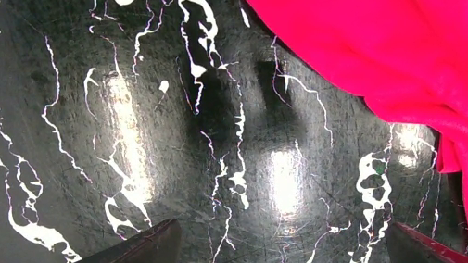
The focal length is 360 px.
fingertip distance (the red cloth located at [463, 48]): 14.5 centimetres
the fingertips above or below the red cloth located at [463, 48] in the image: below
